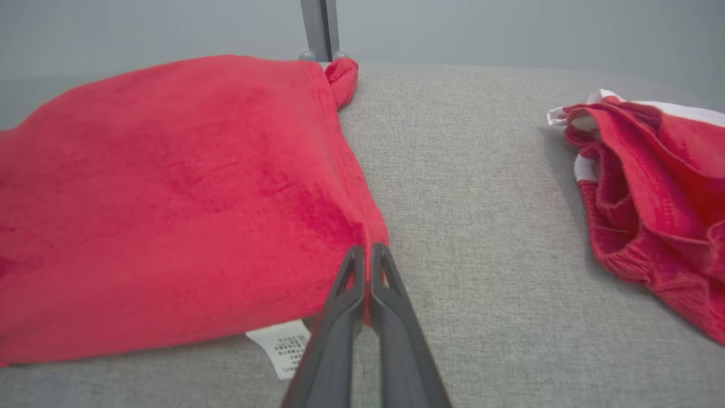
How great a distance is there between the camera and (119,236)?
139mm

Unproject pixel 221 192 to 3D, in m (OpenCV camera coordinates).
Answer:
(-0.076, -0.019, 0.151)

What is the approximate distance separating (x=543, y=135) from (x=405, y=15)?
449mm

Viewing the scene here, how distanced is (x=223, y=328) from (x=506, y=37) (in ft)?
2.191

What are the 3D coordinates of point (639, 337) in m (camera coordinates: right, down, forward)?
(0.137, 0.054, 0.132)

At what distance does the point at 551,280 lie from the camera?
0.147 meters

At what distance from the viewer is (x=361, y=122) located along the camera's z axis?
0.749 feet

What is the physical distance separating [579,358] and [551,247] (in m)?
0.059

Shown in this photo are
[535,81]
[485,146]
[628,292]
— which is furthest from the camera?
[535,81]

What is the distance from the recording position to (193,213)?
0.479 ft

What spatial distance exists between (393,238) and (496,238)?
5.9cm

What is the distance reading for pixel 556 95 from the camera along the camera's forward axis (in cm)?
25.6

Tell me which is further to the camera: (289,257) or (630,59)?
(630,59)

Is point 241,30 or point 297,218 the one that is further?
point 241,30

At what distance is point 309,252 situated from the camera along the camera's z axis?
0.131m

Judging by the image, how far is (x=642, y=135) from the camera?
14.3 centimetres

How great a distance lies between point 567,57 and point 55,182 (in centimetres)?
76.6

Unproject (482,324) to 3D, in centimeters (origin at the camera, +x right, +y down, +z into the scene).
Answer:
(5.8, 4.7, 13.5)

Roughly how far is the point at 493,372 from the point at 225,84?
0.698 ft

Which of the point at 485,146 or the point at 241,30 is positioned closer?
the point at 485,146

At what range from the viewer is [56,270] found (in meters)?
0.129

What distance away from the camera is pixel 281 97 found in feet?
0.544

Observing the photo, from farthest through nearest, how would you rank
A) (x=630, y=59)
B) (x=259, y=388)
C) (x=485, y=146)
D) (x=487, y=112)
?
1. (x=630, y=59)
2. (x=487, y=112)
3. (x=485, y=146)
4. (x=259, y=388)
